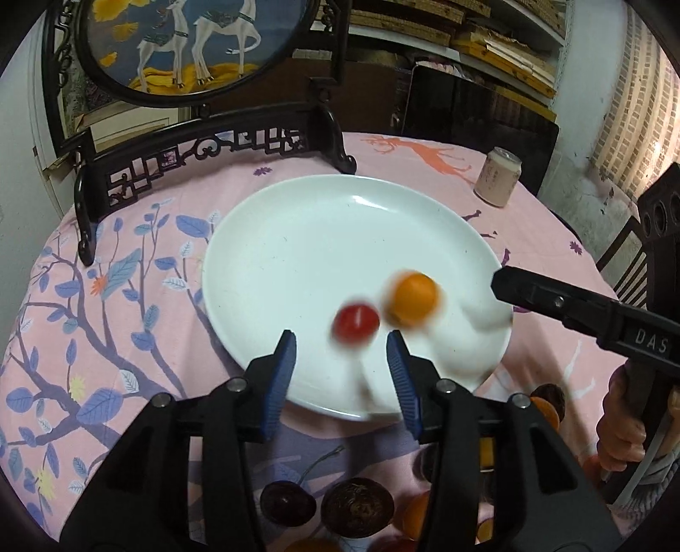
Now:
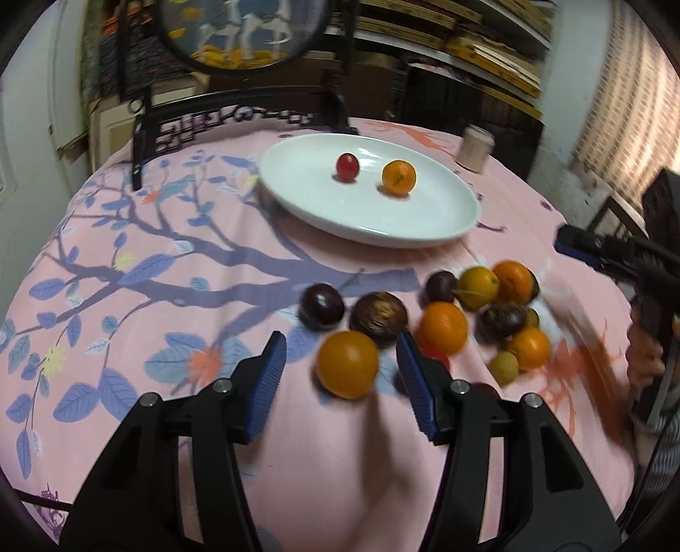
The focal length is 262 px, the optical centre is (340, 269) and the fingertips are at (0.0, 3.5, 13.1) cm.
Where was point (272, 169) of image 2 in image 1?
[230, 247]
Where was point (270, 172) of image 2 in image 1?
[226, 253]
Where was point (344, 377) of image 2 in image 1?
out of view
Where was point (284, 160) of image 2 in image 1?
[248, 229]
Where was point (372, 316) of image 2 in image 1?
[347, 515]
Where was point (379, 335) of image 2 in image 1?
[356, 532]
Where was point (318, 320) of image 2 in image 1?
[282, 522]
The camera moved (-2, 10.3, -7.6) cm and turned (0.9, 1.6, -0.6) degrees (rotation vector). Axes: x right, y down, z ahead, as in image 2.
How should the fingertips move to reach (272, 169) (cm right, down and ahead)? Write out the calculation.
Match in image 1: (230, 247)
Lens distortion: too large to triangulate
Depth ≈ 26.5 cm
Right of the camera ≈ -7.4 cm
Down from the camera ≈ -10.9 cm
Offset = (right, down, depth) − fingertips = (-7.4, -10.9, 26.5) − (0.0, 3.5, 13.1) = (-7.4, -14.4, 13.4) cm
Would the fingertips close on that exact spot? no
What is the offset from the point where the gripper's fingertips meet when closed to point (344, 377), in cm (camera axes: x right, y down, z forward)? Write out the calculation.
Match in image 1: out of view, so can't triangulate
Depth ≈ 12.4 cm
Right of the camera ≈ 0.2 cm
Down from the camera ≈ 5.5 cm
Offset = (right, down, depth) − fingertips = (0.2, 5.5, 12.4) − (0.0, 3.5, 13.1) = (0.2, 2.0, -0.7) cm
Would the fingertips close on that exact spot? maybe
